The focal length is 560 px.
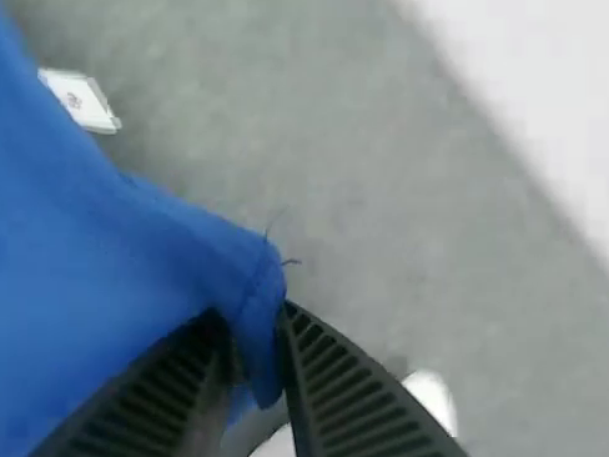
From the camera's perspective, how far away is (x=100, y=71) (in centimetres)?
24.5

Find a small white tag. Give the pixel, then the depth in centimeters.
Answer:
(77, 103), 23.8 centimeters

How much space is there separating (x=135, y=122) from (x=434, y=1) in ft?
0.78

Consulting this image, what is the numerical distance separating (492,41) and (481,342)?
20.6cm

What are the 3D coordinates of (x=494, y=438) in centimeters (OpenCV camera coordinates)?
(12.1, 13.4, 36.3)

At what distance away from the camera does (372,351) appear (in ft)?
1.03

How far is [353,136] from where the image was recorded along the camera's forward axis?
13.08 inches

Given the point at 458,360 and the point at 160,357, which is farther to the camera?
the point at 458,360

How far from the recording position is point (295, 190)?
0.982ft

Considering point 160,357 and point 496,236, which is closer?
point 160,357

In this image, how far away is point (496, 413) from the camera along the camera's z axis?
369mm

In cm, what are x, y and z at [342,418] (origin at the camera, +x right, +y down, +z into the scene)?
(0.6, 3.1, 9.3)

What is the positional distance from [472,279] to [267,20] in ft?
0.69

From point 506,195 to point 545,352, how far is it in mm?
118

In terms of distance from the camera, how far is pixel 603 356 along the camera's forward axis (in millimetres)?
460

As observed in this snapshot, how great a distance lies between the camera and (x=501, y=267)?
398 mm

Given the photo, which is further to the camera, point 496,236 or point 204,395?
point 496,236

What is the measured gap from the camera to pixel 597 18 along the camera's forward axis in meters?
0.36
